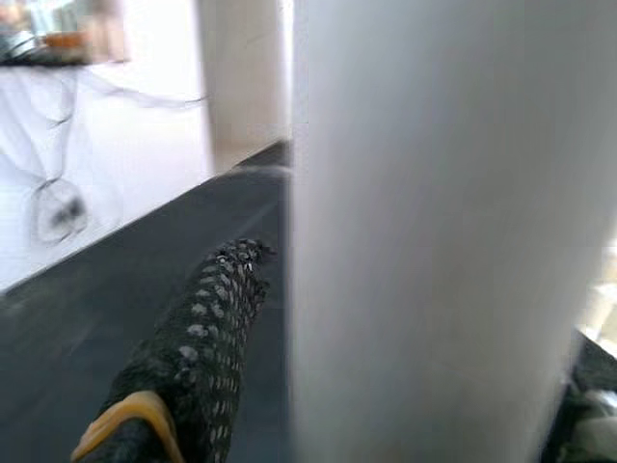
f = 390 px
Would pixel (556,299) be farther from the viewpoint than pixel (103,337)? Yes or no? no
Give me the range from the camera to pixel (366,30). Close to 3.8 centimeters.
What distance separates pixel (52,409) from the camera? The camera is 24.0 centimeters from pixel (52,409).
